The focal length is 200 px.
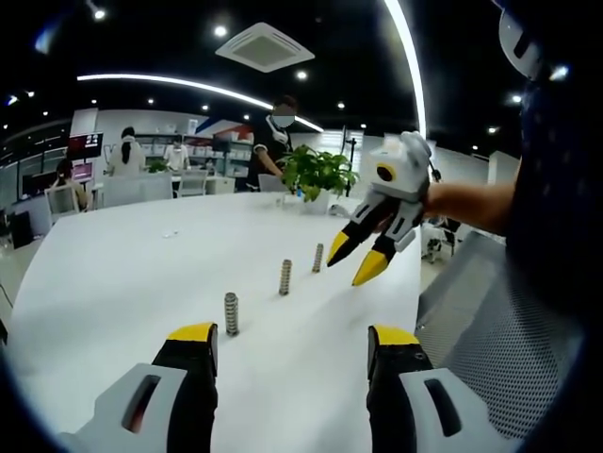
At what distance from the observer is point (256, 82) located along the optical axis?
3.116m

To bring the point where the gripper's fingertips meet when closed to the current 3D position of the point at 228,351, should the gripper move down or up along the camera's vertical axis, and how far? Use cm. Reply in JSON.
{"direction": "down", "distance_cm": 7.1}

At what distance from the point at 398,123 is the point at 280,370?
5079 mm

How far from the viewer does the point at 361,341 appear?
0.220 m

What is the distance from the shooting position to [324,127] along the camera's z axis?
16.264 feet

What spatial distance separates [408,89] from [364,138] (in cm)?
210.7

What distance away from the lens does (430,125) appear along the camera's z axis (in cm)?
321.4

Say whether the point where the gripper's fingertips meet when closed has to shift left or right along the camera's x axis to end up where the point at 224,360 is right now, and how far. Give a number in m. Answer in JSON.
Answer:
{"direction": "left", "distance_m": 0.081}

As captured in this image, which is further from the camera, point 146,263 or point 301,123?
point 301,123

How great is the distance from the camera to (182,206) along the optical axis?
2.708 feet

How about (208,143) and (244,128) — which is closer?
(208,143)

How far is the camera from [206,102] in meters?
3.811

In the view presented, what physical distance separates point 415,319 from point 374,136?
511.6cm

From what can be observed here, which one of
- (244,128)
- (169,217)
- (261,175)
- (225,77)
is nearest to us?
(169,217)

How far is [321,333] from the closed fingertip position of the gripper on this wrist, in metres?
0.137

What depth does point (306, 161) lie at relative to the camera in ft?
2.834

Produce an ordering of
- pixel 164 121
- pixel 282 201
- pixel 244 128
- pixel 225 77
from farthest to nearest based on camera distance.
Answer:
pixel 244 128 → pixel 164 121 → pixel 225 77 → pixel 282 201

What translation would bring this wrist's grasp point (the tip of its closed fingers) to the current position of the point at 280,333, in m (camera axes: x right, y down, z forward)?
(-0.026, 0.065, 0.109)

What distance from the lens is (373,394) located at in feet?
0.211

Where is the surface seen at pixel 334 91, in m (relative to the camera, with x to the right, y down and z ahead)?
(0.720, -2.846, 3.203)

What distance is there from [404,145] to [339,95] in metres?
4.226

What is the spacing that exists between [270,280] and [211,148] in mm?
4817

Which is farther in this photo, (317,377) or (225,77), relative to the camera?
(225,77)

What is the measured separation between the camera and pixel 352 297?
1.044 ft

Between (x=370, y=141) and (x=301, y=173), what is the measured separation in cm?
444.6

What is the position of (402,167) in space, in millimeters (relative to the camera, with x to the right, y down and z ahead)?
(121, -76, 199)

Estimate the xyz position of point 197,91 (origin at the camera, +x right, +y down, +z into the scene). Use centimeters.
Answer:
(-239.9, -339.0, 339.4)
